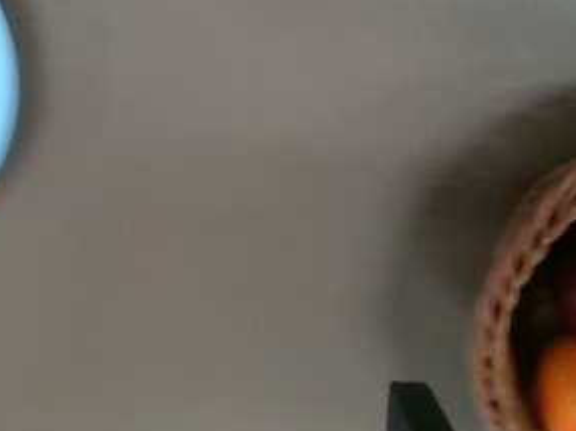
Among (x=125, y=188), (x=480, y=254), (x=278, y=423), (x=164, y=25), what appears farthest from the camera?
(x=278, y=423)

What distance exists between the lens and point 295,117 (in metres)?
0.426

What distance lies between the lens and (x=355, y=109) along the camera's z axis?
0.428 meters

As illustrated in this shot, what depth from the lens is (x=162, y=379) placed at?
1.589ft

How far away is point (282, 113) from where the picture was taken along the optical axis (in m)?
0.425

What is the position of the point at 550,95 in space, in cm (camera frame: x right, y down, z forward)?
(14.3, -6.6, 43.8)

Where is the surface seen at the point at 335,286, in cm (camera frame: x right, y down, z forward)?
(2.7, 4.1, 47.1)

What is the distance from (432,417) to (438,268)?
0.340 metres

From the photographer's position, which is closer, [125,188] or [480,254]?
[125,188]

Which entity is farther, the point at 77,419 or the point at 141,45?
the point at 77,419

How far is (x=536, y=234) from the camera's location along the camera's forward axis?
1.308 feet

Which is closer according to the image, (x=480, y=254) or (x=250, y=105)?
(x=250, y=105)

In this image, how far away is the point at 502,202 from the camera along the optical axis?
461 mm

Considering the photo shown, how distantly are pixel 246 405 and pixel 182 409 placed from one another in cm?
4.0

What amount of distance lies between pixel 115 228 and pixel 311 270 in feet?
0.380

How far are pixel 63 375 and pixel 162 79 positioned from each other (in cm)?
19.5

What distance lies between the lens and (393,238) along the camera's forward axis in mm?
463

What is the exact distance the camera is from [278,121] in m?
0.426

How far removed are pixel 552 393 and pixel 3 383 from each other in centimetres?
31.6

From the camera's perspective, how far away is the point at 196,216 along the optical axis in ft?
1.454

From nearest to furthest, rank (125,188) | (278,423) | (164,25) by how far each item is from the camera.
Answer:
(164,25) → (125,188) → (278,423)

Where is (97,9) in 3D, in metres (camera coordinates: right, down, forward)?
(-0.099, -0.107, 0.389)

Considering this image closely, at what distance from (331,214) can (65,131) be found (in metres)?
0.156
